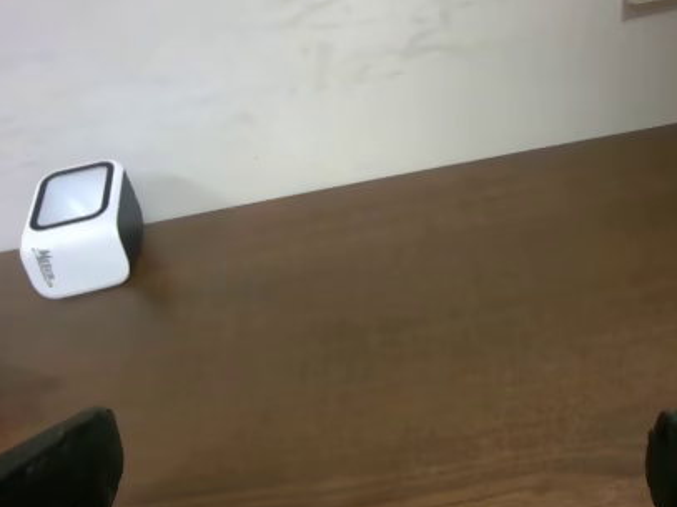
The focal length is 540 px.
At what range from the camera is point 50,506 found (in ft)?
0.27

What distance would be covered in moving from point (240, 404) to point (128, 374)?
10.6 cm

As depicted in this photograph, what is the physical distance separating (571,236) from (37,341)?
0.46m

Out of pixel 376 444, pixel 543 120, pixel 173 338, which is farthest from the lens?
pixel 543 120

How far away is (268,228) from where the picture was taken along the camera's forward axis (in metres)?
0.57

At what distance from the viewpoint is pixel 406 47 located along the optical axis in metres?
0.54

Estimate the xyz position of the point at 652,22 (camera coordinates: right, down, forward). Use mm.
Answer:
(328, -241, 528)

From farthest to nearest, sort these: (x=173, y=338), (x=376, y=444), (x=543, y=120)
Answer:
1. (x=543, y=120)
2. (x=173, y=338)
3. (x=376, y=444)

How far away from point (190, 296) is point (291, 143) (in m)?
0.21

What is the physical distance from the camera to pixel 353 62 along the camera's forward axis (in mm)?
553

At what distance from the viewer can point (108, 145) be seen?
0.60 meters

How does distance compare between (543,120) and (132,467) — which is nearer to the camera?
(132,467)

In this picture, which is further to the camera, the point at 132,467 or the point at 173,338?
the point at 173,338

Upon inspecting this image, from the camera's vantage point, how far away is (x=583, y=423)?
283 millimetres

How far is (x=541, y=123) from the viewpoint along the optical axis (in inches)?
23.09

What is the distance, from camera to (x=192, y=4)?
524mm

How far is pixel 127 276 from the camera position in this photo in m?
0.53

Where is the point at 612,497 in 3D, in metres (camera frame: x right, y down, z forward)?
(0.128, 0.114, 0.244)

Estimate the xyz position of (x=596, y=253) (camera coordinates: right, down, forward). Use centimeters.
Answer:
(20.3, 0.0, 40.9)

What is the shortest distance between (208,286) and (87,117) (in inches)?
9.65

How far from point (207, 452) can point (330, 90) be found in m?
0.38

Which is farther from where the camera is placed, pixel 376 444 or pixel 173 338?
pixel 173 338

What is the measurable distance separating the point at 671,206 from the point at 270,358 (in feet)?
1.17
